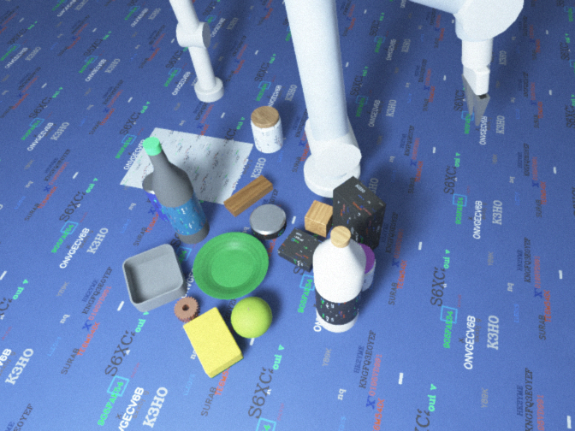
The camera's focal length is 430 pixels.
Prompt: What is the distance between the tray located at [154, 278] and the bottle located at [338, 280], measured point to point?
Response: about 482 mm

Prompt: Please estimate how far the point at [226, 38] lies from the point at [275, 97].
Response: about 356 mm

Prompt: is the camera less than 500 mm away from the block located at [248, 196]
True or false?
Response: false

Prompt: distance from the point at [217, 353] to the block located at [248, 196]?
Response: about 387 mm

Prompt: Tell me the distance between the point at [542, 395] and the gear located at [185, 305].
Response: about 717 mm

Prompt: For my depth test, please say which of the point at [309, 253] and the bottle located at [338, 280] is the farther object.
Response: the point at [309, 253]

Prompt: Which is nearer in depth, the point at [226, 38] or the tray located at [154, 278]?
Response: the tray located at [154, 278]

